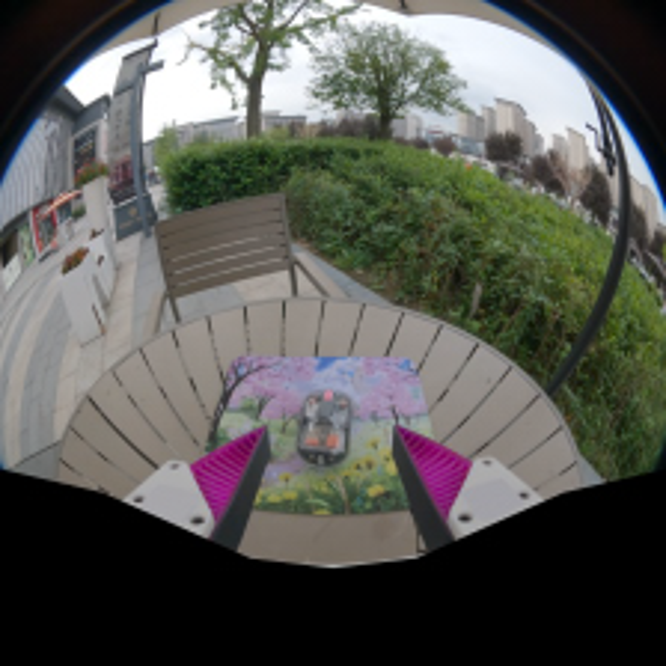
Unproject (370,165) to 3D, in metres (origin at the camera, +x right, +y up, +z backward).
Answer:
(0.408, 1.852, -2.437)

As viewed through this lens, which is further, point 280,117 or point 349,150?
point 280,117

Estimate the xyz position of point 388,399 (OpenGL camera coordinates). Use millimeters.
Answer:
(70, -87, -320)

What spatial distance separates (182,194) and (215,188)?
0.43m

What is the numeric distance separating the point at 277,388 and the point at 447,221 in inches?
66.71

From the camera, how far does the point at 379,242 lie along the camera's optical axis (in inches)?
80.39

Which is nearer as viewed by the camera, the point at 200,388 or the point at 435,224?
the point at 200,388

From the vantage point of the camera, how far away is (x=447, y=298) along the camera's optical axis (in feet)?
5.39

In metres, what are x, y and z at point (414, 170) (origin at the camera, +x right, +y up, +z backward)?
(0.812, 1.607, -2.142)

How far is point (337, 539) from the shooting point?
0.19 m

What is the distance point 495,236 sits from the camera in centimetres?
143.3

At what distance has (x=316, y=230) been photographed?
2.34 m

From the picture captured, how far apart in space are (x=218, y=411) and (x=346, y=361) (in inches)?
7.46

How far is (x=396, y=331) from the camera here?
428mm

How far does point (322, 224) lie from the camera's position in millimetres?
2270

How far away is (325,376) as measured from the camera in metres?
0.35

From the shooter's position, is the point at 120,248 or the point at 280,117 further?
the point at 280,117

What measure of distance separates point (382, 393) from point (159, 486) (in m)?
0.29

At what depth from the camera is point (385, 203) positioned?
208.1 cm

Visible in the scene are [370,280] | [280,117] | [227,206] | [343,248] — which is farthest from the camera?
[280,117]

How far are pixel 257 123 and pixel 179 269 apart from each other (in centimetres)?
441.2

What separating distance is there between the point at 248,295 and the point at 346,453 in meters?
1.83

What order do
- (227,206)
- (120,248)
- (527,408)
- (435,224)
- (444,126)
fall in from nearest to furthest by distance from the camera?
1. (527,408)
2. (227,206)
3. (435,224)
4. (120,248)
5. (444,126)
